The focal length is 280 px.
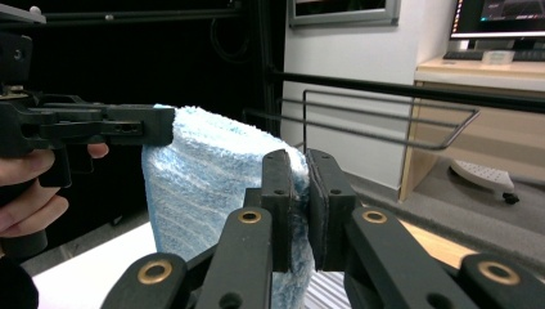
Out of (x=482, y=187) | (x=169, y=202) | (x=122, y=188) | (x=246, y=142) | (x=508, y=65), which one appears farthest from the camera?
(x=482, y=187)

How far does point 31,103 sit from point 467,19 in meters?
1.79

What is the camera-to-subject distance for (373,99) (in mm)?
1422

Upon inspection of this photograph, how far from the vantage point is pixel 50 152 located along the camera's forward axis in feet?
0.57

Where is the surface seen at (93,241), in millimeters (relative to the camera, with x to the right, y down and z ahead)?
(-906, 441, 1405)

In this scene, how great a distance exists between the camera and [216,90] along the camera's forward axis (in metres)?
1.56

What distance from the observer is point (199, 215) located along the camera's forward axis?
0.17 m

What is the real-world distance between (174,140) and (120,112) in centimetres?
3.7

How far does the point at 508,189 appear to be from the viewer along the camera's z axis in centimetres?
146.0

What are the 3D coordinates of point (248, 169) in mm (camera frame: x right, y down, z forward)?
(-12, 8, 141)

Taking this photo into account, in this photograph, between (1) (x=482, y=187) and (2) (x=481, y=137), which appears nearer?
(2) (x=481, y=137)

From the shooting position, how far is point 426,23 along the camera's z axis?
3.971 ft

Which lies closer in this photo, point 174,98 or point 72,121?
point 72,121

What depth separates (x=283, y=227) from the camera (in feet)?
0.25

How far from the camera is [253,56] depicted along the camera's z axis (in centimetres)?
151.6

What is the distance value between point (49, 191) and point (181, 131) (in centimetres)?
10.4

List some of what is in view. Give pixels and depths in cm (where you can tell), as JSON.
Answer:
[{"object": "rack", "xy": [386, 121]}, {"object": "towel", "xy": [206, 187], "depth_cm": 16.5}]

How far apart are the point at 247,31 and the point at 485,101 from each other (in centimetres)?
113.8
